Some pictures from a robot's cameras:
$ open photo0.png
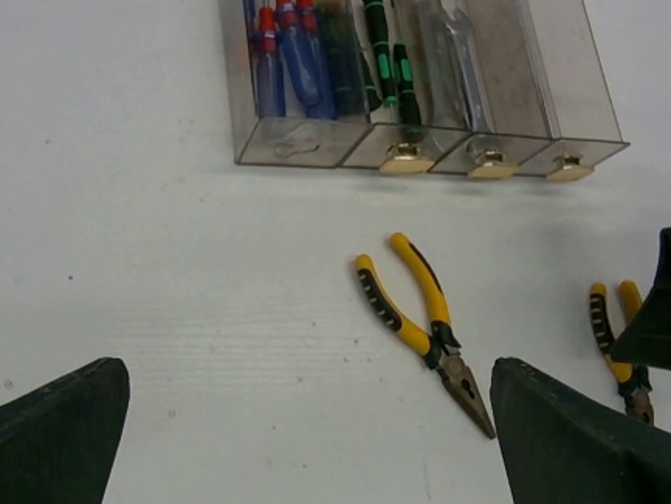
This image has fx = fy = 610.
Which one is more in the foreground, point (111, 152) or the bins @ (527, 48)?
Point (111, 152).
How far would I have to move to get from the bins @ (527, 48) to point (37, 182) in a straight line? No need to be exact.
About 15 inches.
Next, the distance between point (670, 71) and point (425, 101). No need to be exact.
About 13 inches.
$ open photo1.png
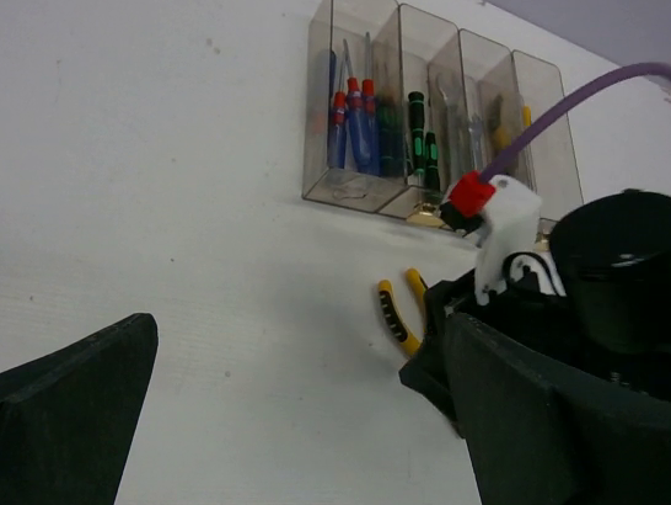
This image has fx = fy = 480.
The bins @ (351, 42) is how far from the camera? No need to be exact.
About 21 inches.
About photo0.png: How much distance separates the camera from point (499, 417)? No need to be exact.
About 6 inches.
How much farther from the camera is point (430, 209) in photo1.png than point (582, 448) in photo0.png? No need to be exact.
15 inches.
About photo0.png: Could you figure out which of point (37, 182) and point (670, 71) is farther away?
Point (670, 71).
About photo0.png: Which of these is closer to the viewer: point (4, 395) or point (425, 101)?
Point (4, 395).
